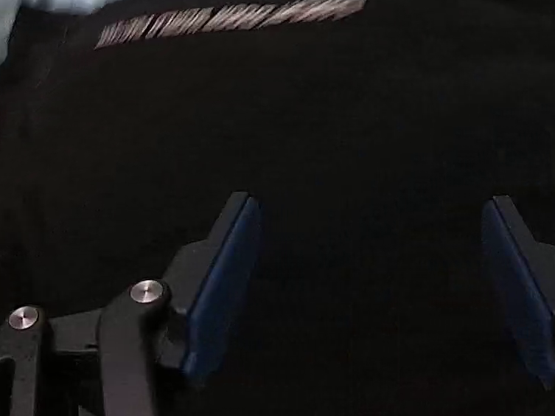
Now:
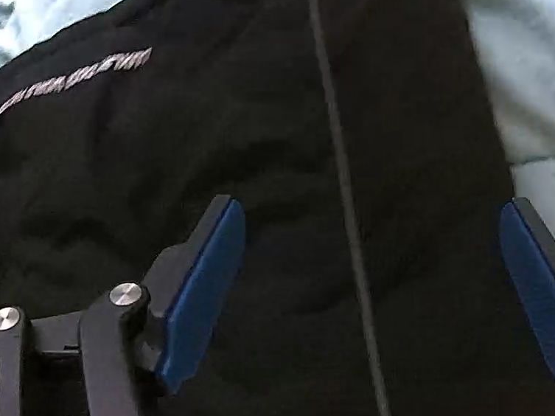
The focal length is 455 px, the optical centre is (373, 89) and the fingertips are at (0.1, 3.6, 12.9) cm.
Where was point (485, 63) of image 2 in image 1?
out of view
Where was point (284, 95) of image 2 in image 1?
[535, 125]
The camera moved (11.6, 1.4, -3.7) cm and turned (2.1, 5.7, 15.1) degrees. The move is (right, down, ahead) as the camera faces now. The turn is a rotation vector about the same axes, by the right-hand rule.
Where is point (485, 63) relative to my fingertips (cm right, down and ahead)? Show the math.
In image 1: out of view, so can't triangulate
Estimated depth ≈ 26.0 cm
Right of the camera = (x - centre x) * depth / focal length = (485 - 373) * 26.0 / 455 = 6.4 cm
Down from the camera = (y - centre y) * depth / focal length = (63 - 89) * 26.0 / 455 = -1.5 cm
Offset = (right, down, depth) - fingertips = (6.4, -1.5, 26.0) - (0.1, 3.6, 12.9) = (6.3, -5.1, 13.1) cm
If I closed now, would that point be between the fingertips? no
